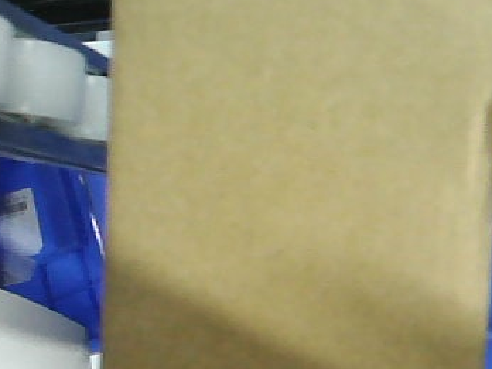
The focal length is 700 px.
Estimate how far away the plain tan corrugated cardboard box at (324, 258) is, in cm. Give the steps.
Real size: about 4.7 cm
Edge pixels: (108, 251), (489, 265)
Size in pixels = sqrt((489 - 108)^2 + (265 - 251)^2) = 381 px
Distance = focal length * real size / size in pixels = 700 * 4.7 / 381 = 8.6 cm
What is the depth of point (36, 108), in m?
0.210
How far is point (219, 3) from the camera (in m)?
0.083
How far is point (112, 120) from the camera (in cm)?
8.5
